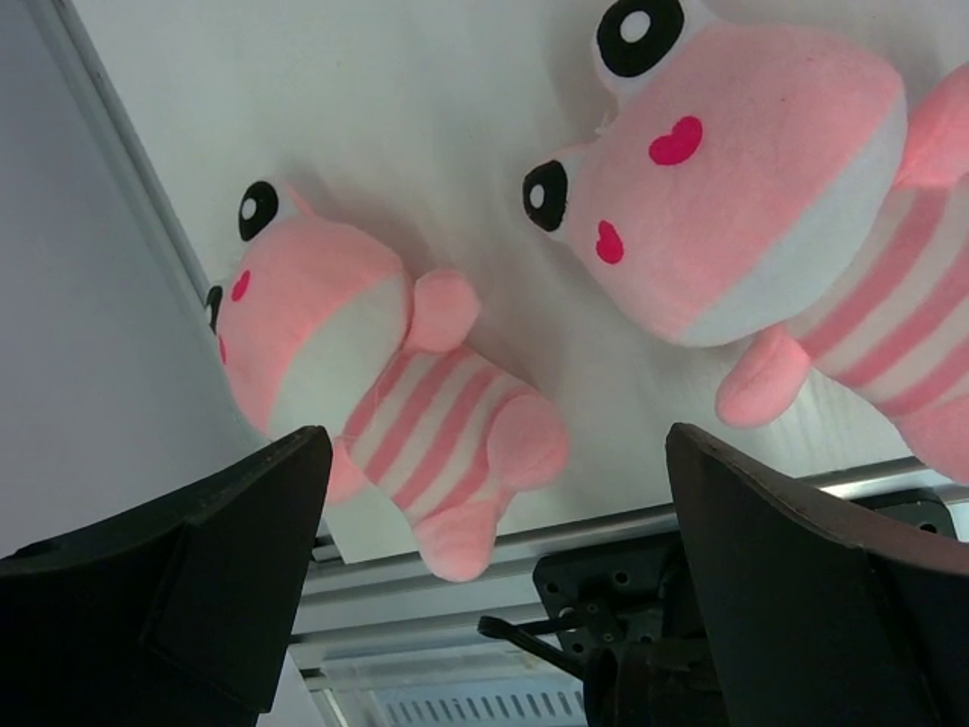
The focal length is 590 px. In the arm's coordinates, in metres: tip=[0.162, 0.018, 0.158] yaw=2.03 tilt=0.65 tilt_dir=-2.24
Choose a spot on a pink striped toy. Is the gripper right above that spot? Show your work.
Pink striped toy: at (341, 344)
Going straight down, the gripper lands at: (596, 320)
Offset right in the picture ≈ -0.093 m
Offset up in the picture ≈ 0.000 m
Picture right, in the arm's axes = (cos(yaw), sin(yaw)) = (cos(2.03), sin(2.03)) = (-0.443, 0.896)
Picture up, in the arm's axes = (-sin(yaw), cos(yaw)) = (-0.896, -0.443)
Move = offset right × picture right + offset up × picture up = -0.093 × (-0.443, 0.896) + 0.000 × (-0.896, -0.443) = (0.041, -0.083) m
Target = tip + move = (0.162, 0.018) + (0.041, -0.083) = (0.203, -0.065) m
Length of the move = √(0.041² + (-0.083)²) = 0.093 m
Lined up (within 0.02 m)? 0.093 ≥ 0.02, so no
